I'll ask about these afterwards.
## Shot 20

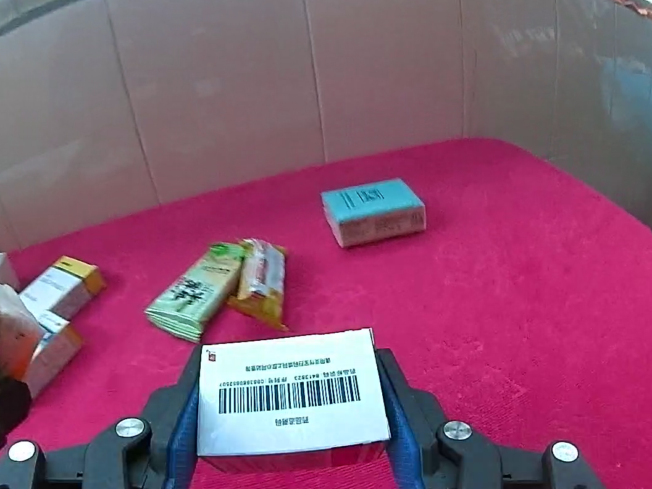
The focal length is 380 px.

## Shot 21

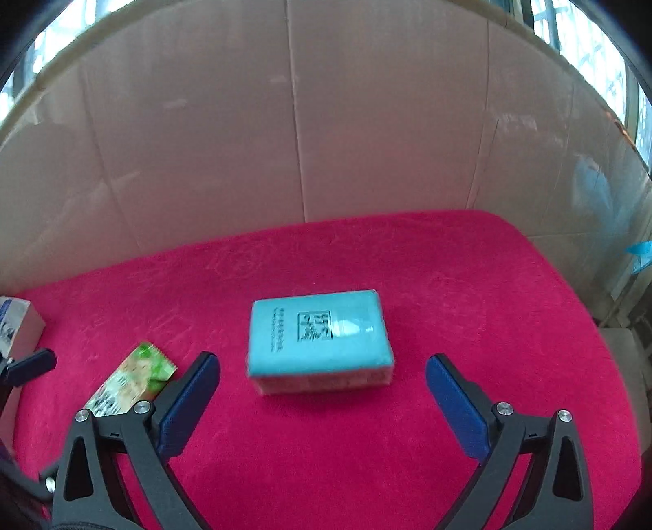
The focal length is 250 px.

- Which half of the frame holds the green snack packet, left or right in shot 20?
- Left.
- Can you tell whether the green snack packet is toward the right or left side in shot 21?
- Left.
